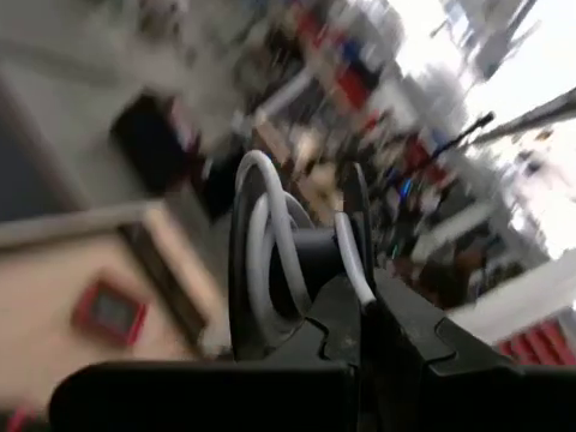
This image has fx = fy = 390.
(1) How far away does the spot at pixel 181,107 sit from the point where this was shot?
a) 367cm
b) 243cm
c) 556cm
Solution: b)
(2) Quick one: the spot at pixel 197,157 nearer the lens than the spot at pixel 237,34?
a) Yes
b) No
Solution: a)
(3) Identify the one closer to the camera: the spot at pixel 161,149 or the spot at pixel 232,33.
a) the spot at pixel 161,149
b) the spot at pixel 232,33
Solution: a)
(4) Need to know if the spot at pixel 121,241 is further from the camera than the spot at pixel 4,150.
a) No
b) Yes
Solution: a)
